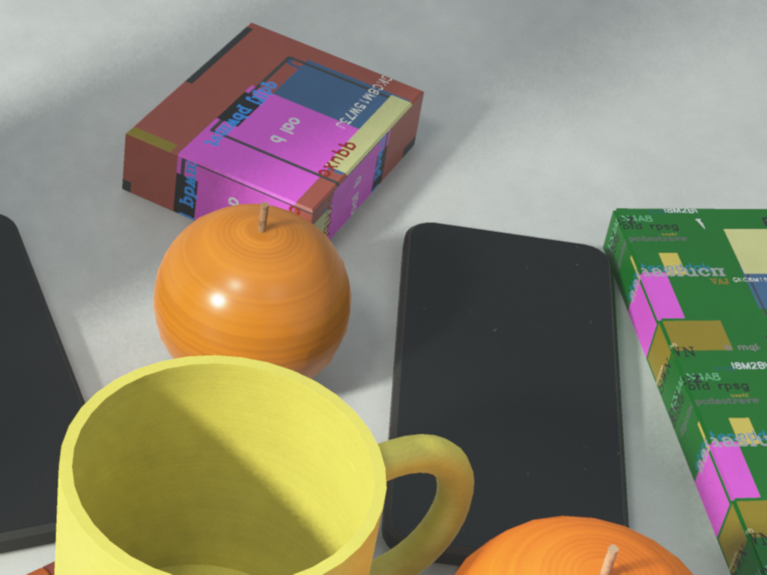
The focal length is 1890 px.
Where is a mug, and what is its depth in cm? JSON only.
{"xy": [240, 478], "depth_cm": 51.2}
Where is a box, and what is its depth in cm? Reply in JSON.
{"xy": [273, 133], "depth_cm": 65.9}
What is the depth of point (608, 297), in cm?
64.4
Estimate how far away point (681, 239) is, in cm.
65.9
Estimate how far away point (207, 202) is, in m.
0.649
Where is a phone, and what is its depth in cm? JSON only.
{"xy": [508, 380], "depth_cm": 60.6}
